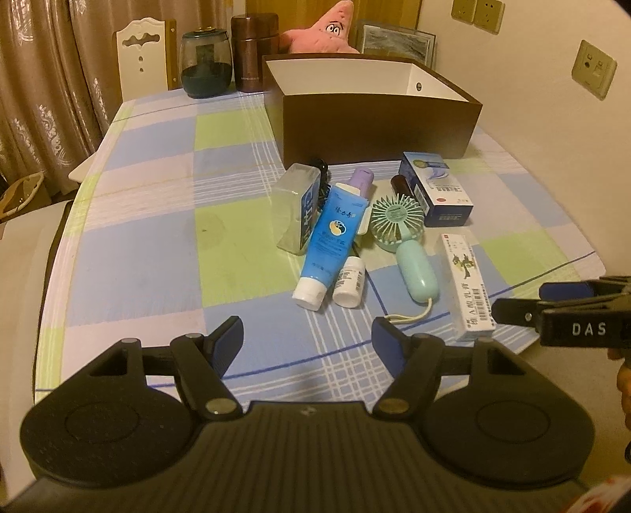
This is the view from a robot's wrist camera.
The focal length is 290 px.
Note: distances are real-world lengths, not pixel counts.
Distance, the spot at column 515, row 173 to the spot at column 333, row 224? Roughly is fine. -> approximately 18 inches
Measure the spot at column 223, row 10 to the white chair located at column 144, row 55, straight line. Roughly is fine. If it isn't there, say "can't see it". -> approximately 20 inches
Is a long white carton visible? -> yes
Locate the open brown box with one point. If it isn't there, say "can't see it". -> column 378, row 126
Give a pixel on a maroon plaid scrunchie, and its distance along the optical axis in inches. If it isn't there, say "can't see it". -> can't see it
